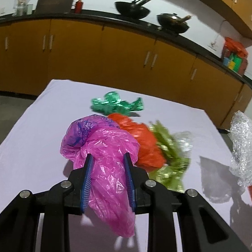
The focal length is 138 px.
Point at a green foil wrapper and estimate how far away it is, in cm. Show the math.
Location: (115, 105)
Edge pixels: (91, 102), (143, 104)
Span in pixels = √((143 − 91)² + (104 − 102)²) = 52 px
True span ≈ 12.6 cm
Depth = focal length × true span ÷ span in pixels = 138 × 12.6 ÷ 52 = 33.4 cm
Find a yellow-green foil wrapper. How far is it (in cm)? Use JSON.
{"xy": [169, 163], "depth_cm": 22.0}
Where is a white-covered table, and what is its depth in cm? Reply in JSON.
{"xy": [8, 156], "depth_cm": 17.8}
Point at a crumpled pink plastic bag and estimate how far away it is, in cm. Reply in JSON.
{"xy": [102, 156], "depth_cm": 11.7}
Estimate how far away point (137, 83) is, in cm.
104.2
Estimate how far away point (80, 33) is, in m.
0.80
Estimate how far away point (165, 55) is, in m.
0.89
